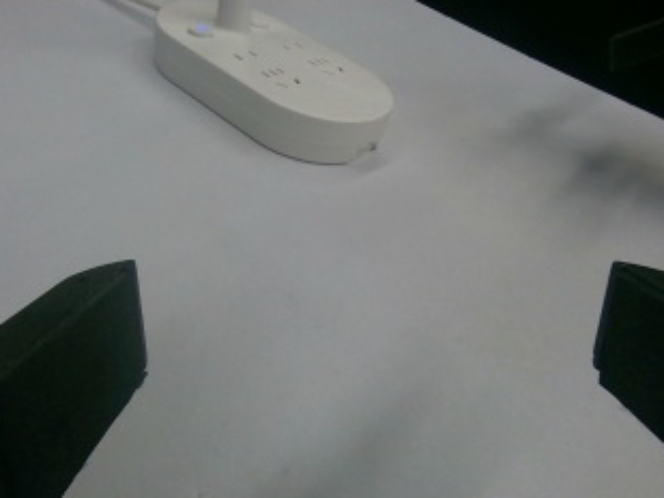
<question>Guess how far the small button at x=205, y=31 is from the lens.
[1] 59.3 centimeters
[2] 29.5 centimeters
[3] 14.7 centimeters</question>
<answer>[2]</answer>
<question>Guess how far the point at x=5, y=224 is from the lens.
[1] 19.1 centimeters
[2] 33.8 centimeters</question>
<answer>[1]</answer>
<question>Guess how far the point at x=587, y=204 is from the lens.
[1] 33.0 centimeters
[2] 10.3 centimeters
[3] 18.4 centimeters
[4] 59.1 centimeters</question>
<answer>[1]</answer>
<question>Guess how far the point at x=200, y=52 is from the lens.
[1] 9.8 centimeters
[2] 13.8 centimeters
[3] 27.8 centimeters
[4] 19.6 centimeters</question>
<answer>[3]</answer>
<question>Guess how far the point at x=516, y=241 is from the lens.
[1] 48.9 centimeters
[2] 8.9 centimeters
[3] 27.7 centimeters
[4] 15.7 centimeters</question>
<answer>[3]</answer>
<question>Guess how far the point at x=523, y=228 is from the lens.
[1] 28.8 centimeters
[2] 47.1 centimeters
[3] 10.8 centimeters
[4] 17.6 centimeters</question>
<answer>[1]</answer>
